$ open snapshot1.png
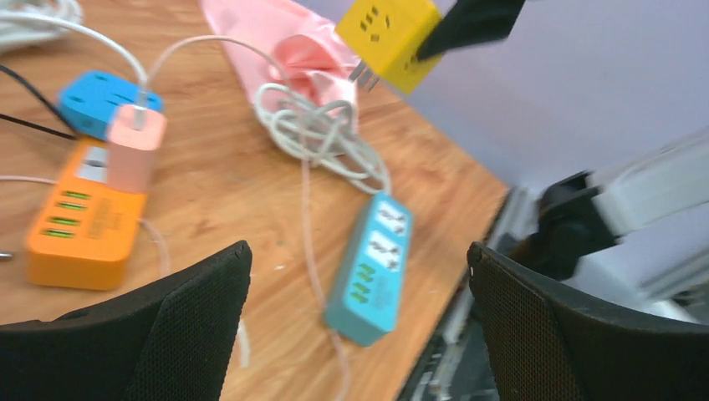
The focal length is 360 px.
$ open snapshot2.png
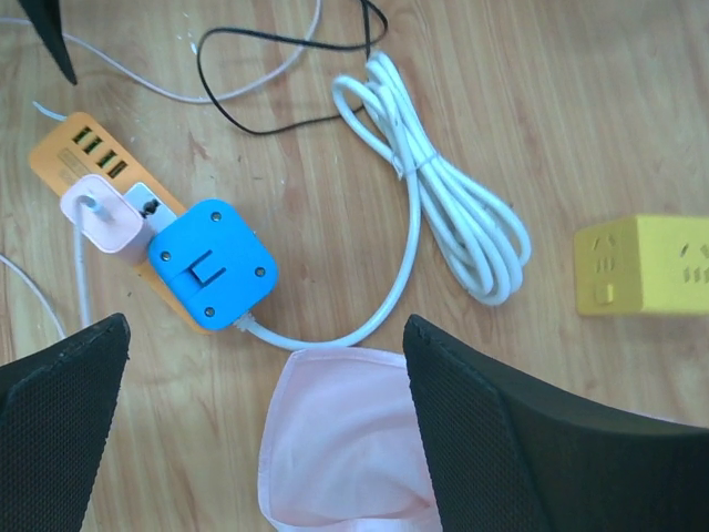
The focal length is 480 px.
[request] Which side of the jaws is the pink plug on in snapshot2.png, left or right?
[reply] Left
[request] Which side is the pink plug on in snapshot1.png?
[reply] Left
